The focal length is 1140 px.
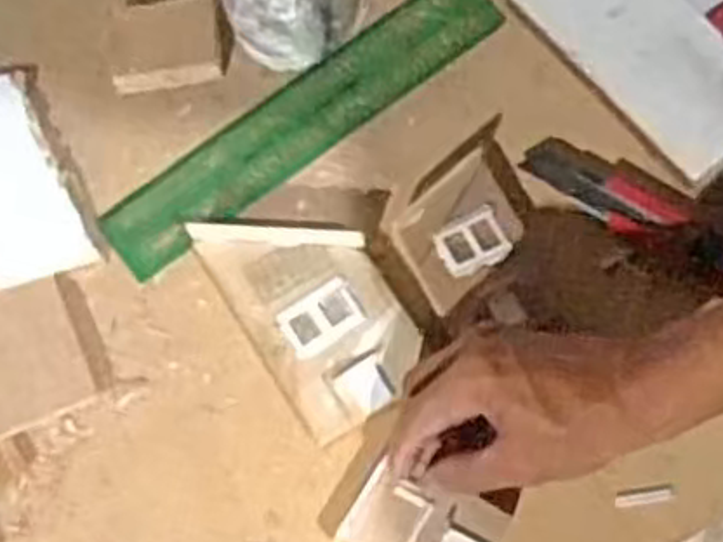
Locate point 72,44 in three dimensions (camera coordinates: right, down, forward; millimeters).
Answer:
(-169, -131, 700)

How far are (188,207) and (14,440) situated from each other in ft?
0.523

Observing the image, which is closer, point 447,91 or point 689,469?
point 689,469

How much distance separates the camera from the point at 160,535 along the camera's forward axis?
596mm

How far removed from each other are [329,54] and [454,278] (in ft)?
0.535

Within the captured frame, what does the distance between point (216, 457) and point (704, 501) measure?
259mm

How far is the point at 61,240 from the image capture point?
65.1 centimetres

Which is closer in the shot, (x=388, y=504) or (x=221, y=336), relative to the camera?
(x=388, y=504)

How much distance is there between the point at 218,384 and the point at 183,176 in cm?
12.6

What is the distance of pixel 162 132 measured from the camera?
0.677 m

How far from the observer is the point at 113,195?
0.663 metres

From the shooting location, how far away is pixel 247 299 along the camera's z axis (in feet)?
2.045

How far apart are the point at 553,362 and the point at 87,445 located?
0.262 m

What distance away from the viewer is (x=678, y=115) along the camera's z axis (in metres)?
0.642

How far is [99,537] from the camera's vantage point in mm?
597

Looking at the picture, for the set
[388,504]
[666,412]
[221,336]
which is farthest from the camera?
[221,336]

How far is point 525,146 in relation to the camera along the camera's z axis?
65.7 cm

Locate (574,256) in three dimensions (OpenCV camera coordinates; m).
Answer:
(0.116, -0.007, 0.617)

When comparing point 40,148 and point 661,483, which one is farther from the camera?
point 40,148

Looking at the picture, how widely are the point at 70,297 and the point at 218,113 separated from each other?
5.42 inches

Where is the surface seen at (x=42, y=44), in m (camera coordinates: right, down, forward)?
(-0.187, -0.132, 0.704)

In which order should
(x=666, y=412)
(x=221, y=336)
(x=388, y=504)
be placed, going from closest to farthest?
(x=666, y=412), (x=388, y=504), (x=221, y=336)

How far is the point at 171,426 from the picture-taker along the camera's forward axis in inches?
24.27
